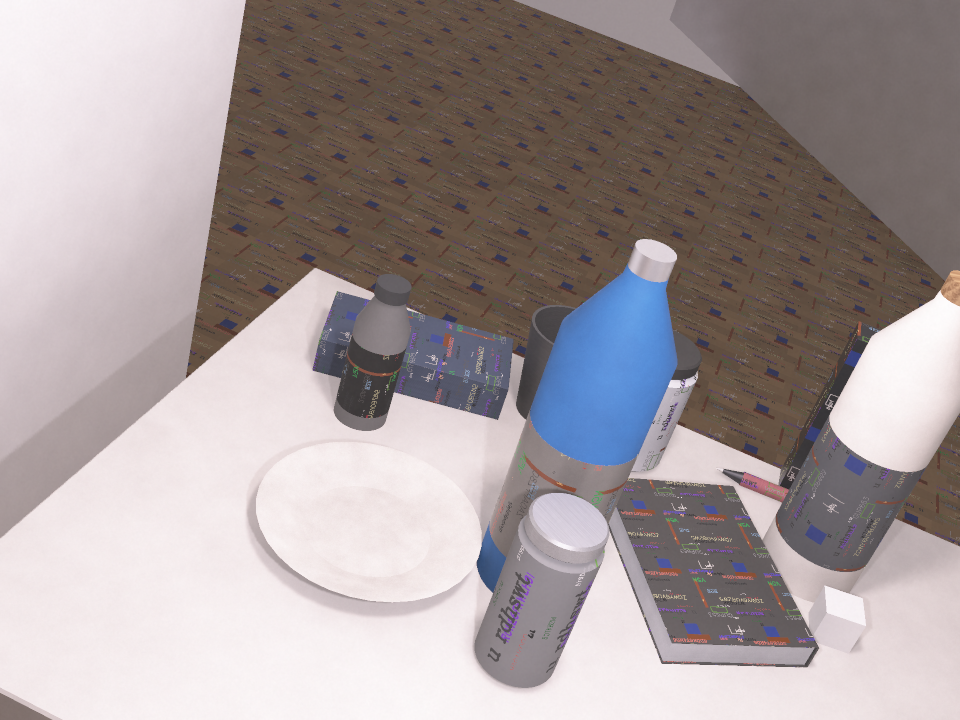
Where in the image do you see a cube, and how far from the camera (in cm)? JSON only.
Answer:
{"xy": [837, 619], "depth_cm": 98.6}

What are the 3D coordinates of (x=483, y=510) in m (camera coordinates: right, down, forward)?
(0.003, 0.130, 1.029)

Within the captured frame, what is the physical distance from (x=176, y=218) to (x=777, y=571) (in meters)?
0.691

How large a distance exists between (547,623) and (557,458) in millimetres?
118

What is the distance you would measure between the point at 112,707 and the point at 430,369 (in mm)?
450

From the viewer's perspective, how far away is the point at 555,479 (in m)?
0.874

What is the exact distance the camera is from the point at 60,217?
102.3 cm

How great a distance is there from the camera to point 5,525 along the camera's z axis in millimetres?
1158

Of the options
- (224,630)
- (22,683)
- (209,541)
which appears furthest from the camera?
(209,541)

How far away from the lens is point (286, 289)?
9.866ft

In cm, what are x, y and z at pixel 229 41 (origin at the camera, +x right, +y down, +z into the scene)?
(-24.9, -31.6, 118.4)

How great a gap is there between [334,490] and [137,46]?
418 mm

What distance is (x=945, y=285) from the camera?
0.917 metres

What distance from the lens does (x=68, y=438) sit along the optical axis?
120.8 cm

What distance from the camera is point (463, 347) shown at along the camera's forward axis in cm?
116.0

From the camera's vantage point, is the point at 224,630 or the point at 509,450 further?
the point at 509,450

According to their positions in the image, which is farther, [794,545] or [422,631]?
[794,545]

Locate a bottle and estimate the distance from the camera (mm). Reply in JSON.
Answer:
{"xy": [592, 401], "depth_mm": 832}

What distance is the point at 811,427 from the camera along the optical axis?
44.40 inches
